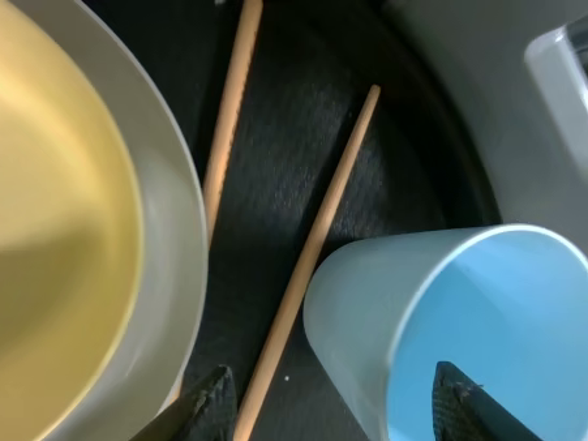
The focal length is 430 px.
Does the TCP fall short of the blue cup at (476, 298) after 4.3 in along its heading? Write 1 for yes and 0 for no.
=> 0
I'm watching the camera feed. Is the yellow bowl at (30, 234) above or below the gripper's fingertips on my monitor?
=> Above
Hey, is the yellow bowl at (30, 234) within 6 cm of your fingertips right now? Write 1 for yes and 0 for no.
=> 0
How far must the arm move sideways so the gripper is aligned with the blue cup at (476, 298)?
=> Right by 0.052 m
